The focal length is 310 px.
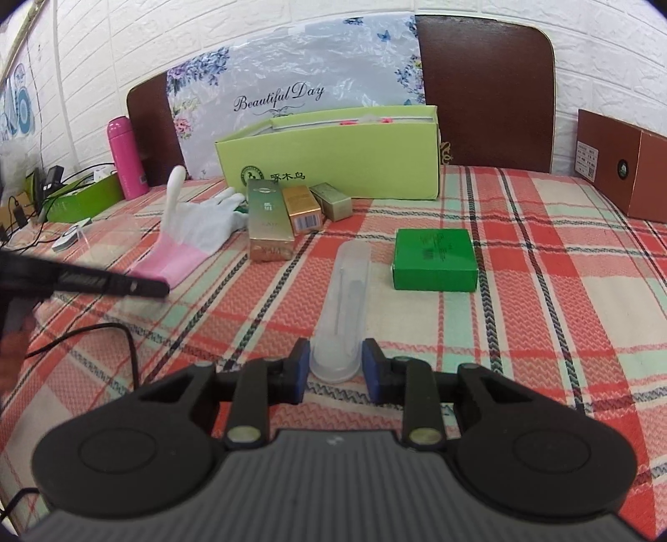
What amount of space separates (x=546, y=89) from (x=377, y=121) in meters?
0.277

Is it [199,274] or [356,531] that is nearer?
[356,531]

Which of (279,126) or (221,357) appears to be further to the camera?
(279,126)

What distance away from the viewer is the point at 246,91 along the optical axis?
46.2cm

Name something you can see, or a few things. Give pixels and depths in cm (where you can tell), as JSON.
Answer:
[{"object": "clear plastic tube", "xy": [343, 300]}, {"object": "brown box", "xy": [621, 166]}, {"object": "open lime green box", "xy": [333, 163], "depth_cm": 33.6}, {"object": "flat green box", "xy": [433, 259], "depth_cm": 21.3}, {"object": "floral panel", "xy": [300, 87], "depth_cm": 43.7}, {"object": "black cable", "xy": [104, 325]}]

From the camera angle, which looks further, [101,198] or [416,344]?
[101,198]

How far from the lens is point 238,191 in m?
0.399

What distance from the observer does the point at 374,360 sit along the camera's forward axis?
0.106m

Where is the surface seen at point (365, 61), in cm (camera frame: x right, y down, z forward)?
(4.7, -31.3, 38.9)

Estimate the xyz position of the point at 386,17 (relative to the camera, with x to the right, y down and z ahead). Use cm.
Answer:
(7.7, -37.3, 34.1)

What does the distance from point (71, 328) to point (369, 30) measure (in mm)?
536

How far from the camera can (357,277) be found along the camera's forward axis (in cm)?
22.2

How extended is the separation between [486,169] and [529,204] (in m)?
0.117

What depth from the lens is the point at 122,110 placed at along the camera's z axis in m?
0.568

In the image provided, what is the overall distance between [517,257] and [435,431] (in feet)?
0.728

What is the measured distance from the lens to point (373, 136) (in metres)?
0.303

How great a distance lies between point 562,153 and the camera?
0.377 m

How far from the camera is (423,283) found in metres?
0.212
